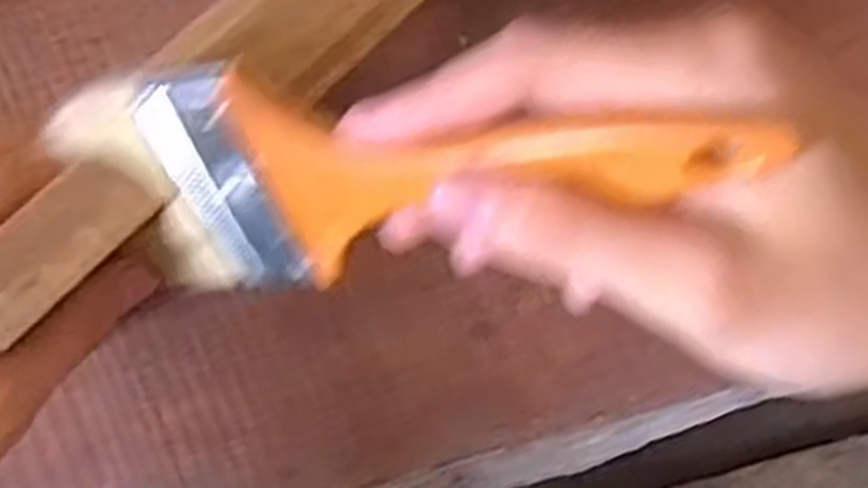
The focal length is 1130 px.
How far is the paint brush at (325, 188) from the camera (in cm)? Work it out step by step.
Opposite edges: (47, 145), (798, 145)
Physical size across the view ~ 18.6 cm
Size in pixels = 798 - 47 = 751 px
Distance = focal length * physical size / size in pixels = 1130 * 18.6 / 751 = 28.0 cm
